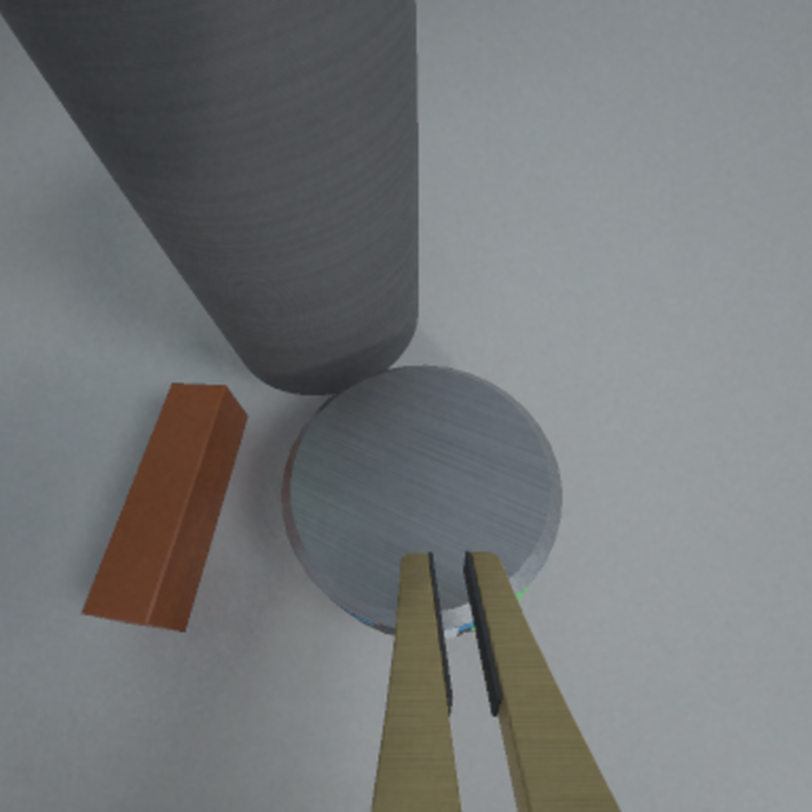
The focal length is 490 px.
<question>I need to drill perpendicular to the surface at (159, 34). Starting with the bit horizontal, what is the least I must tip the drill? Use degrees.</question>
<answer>1 deg.</answer>
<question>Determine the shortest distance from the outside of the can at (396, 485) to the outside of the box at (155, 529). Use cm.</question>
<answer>3.3 cm.</answer>
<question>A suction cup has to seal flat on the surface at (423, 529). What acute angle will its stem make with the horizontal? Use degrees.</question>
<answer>90 deg.</answer>
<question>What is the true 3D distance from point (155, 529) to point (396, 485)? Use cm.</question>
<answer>8.1 cm.</answer>
